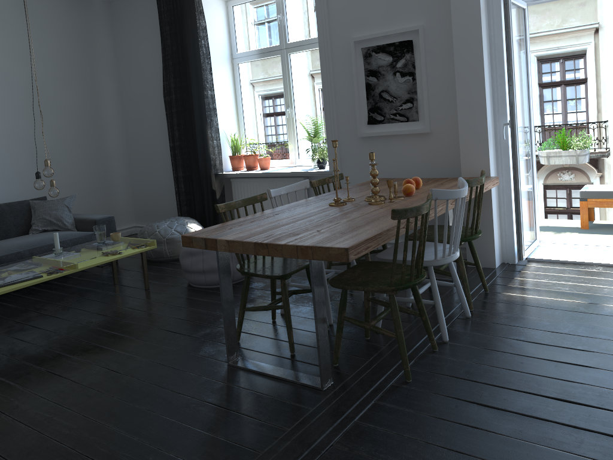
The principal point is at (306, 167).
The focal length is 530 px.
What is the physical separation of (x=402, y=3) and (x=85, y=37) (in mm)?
4013

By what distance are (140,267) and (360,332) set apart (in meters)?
2.75

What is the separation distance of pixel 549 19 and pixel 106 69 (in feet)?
30.4

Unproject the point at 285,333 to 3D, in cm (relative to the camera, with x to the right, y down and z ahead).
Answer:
(-12, 100, 315)

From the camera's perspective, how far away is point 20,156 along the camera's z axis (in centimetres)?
574

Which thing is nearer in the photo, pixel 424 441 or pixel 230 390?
pixel 424 441

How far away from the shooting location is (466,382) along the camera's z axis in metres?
2.41

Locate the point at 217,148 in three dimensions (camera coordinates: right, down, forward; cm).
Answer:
(-97, -20, 571)

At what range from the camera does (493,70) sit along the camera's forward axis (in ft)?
13.3

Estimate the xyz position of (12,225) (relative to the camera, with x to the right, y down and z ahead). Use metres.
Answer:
(-2.91, 0.58, 5.22)

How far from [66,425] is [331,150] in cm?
323

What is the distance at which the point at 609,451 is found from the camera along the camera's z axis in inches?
73.2

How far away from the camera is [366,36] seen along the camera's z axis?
15.2 ft

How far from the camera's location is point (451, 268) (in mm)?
3127

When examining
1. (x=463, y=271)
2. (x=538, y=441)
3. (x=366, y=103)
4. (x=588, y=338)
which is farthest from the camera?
(x=366, y=103)

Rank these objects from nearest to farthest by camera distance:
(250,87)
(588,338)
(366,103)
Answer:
(588,338)
(366,103)
(250,87)

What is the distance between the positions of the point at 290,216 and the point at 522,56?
41.5 ft

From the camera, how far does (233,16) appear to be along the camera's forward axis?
617 cm

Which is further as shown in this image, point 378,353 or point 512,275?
point 512,275

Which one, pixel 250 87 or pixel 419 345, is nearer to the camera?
pixel 419 345

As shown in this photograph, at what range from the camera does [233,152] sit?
237 inches

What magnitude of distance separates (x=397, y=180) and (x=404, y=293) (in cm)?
98

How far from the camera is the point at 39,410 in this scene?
250 centimetres
